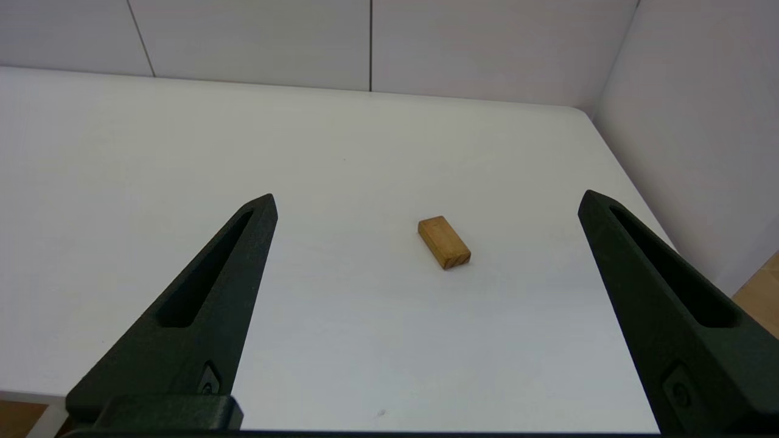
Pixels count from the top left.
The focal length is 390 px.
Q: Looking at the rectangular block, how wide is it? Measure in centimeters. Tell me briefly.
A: Maybe 3.1 centimeters.
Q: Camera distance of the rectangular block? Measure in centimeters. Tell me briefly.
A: Roughly 36.9 centimeters from the viewpoint.
